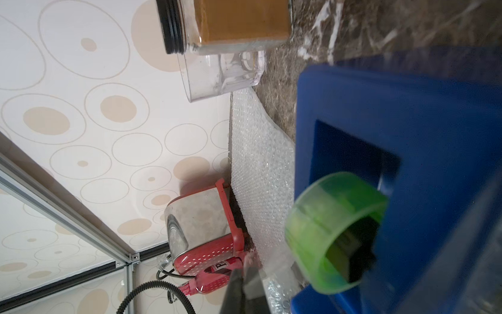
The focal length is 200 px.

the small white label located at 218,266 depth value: 494 millimeters
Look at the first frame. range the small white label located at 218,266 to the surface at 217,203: 144 millimeters
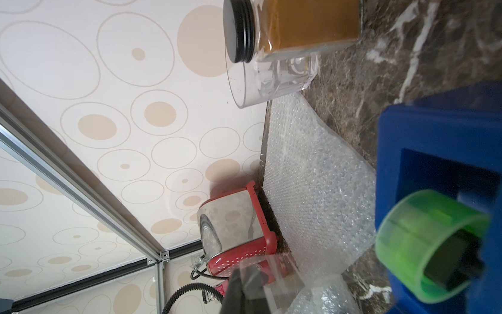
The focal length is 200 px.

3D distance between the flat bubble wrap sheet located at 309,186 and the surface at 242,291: 250 millimeters
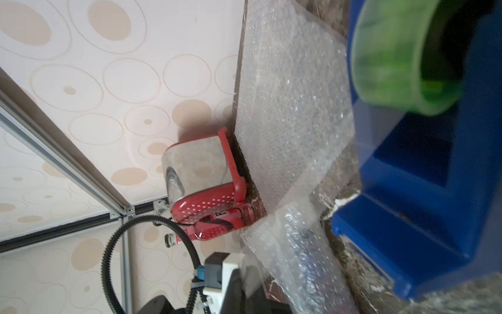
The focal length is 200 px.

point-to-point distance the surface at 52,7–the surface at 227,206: 453 millimeters
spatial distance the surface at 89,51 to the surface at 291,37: 347 millimeters
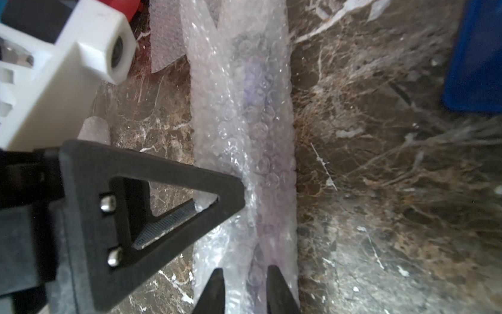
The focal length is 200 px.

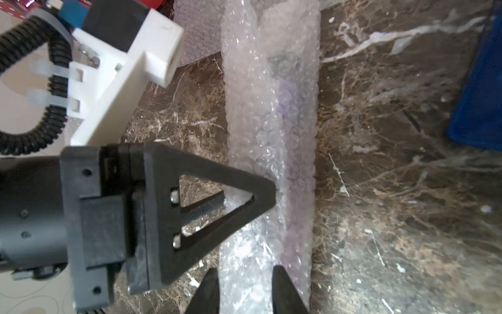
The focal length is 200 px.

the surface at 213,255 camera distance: 237 millimeters
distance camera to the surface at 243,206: 117 millimeters
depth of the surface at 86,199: 78 millimeters
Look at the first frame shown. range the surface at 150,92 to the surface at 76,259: 688 millimeters
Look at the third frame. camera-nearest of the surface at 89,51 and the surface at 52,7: the surface at 52,7
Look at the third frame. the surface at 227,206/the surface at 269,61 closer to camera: the surface at 269,61
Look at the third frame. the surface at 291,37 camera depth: 220 millimeters
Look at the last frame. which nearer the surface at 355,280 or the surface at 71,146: the surface at 71,146
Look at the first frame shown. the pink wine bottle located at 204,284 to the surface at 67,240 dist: 462 millimeters
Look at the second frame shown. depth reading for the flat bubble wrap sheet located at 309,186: 308 millimeters
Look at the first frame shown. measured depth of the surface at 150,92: 378 millimeters
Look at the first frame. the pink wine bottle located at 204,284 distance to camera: 468 millimeters
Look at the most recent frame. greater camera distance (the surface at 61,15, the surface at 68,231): the surface at 61,15
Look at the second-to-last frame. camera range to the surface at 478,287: 97 millimeters
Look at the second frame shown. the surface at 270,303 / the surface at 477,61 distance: 278 millimeters
